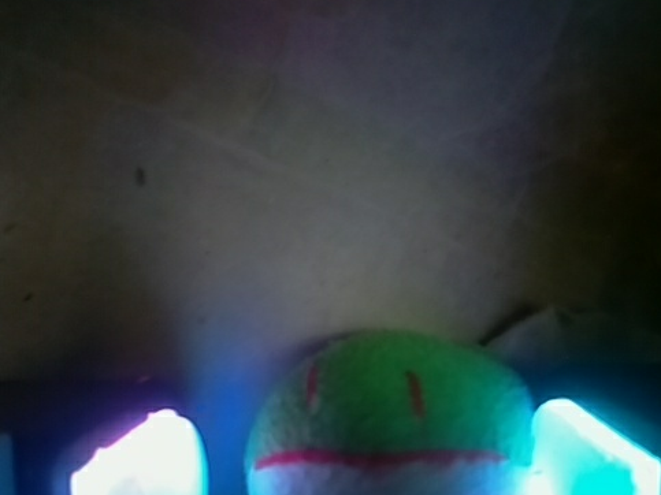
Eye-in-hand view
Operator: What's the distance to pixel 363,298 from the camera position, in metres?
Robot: 0.084 m
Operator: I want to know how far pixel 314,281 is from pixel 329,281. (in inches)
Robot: 0.1 in
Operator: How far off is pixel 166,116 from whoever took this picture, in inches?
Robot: 3.0 in
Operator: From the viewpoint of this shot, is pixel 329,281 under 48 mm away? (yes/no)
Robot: No
